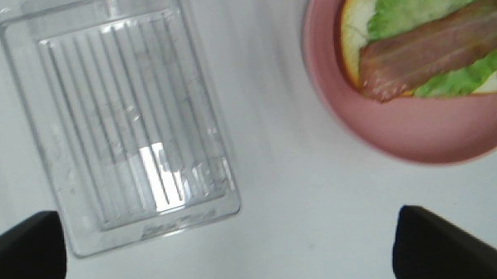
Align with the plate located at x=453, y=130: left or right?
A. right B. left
A
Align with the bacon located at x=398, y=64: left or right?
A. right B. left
A
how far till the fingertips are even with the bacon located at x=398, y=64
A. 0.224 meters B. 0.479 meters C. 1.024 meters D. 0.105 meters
A
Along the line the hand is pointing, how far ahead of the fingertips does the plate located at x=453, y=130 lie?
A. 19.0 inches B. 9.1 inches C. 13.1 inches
B
